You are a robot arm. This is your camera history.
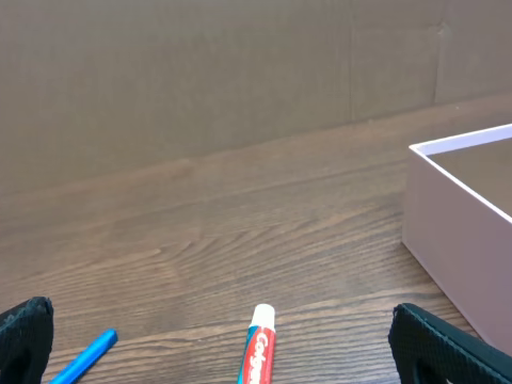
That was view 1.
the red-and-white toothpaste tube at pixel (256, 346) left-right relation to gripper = right
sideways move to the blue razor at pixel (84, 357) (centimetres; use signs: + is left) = 11
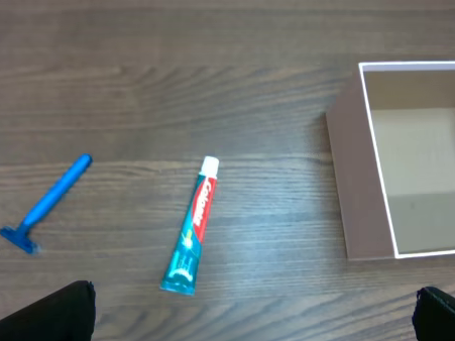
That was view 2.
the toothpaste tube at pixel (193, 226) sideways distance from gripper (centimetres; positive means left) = 7
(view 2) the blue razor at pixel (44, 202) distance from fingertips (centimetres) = 32
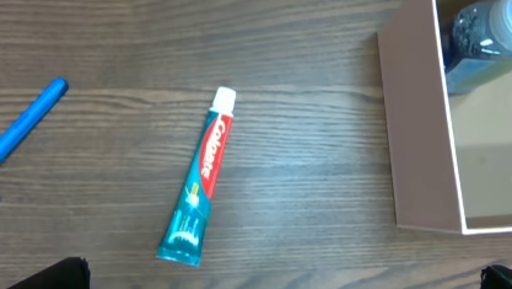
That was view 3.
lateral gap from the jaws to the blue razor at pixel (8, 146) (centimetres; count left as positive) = 22
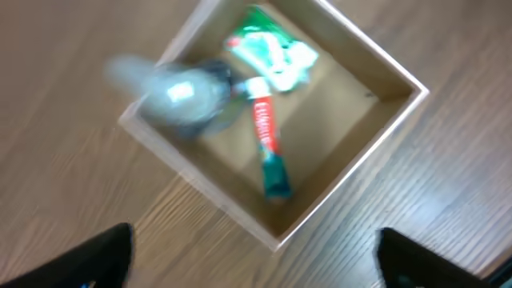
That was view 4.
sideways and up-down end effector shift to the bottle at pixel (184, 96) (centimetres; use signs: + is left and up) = [5, 3]
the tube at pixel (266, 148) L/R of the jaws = right
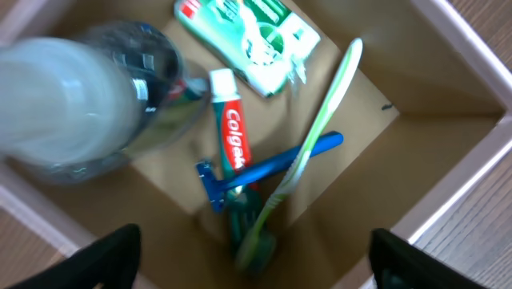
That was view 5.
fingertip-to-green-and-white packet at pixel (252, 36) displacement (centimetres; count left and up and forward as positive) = [0, 6, 12]
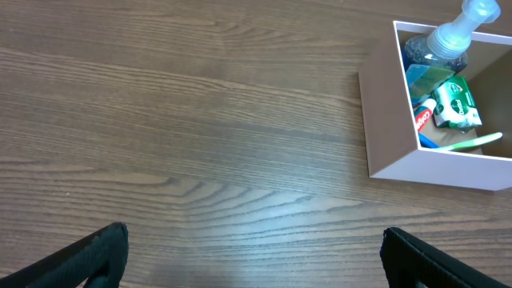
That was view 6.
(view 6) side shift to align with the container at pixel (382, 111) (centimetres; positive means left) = -16
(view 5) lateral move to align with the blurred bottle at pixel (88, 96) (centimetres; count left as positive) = 5
